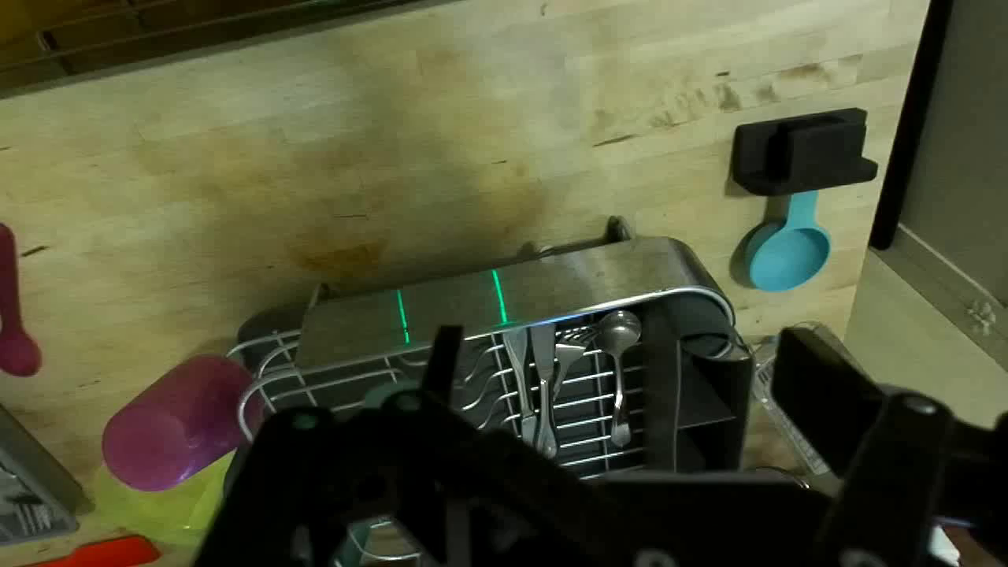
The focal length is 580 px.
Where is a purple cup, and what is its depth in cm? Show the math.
Pixel: (173, 431)
Edges: (155, 383), (207, 465)
Size in pixels = √((207 - 155)² + (465 - 383)²) = 97 px
True size ≈ 6.4 cm
Depth = focal length × true size / size in pixels = 580 × 6.4 / 97 = 38.3 cm
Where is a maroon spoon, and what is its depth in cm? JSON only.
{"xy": [19, 349], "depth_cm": 47.5}
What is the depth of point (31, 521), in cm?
54.8
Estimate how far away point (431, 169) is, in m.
0.433
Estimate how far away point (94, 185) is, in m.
0.407
